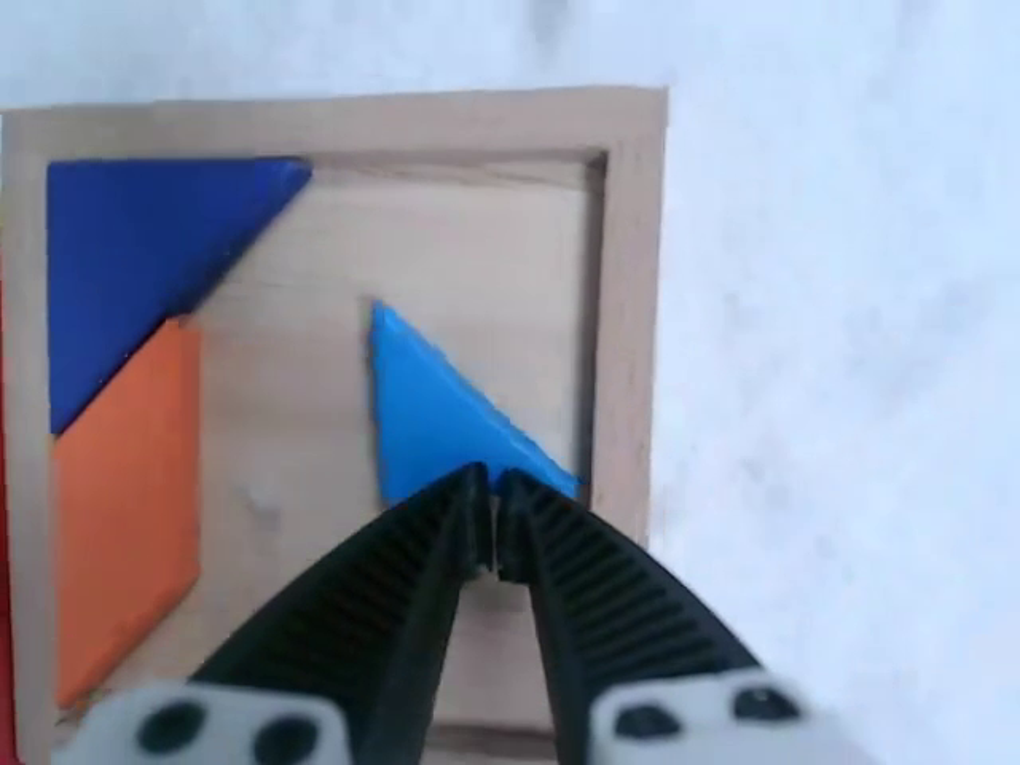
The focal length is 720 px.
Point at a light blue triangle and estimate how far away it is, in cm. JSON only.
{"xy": [432, 407], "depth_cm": 13.2}
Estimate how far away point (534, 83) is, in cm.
12.9
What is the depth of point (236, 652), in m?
0.085
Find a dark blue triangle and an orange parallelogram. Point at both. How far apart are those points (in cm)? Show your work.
Dark blue triangle: at (145, 246), depth: about 13.4 cm
Orange parallelogram: at (120, 510), depth: about 13.7 cm
Difference across the image: about 5.0 cm
Depth difference = 13.7 - 13.4 = 0.3 cm
Total distance = sqrt(difference across the image^2 + depth difference^2) = sqrt(5.0^2 + 0.3^2) = 5.0 cm
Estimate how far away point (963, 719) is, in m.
0.128
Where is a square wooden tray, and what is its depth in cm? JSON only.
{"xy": [630, 319], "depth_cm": 12.7}
